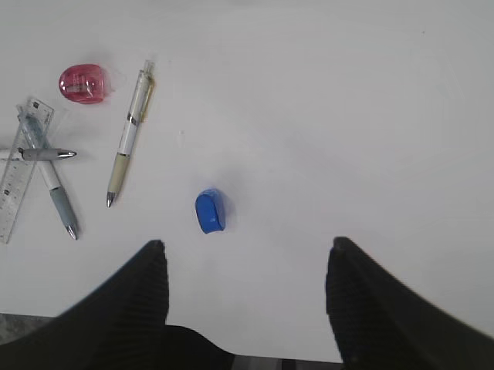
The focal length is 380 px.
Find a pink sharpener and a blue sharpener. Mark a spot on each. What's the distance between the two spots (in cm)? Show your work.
Pink sharpener: pixel (82, 82), depth ≈ 36.7 cm
Blue sharpener: pixel (210, 212), depth ≈ 33.4 cm
Difference in the image plane ≈ 17.6 cm
Depth difference = 36.7 - 33.4 = 3.3 cm
Straight-line distance = √(difference in the image plane² + depth difference²) = √(17.6² + 3.3²) = 17.9 cm
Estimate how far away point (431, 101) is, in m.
0.342
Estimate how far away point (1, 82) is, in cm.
39.5
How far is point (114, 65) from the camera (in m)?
0.380
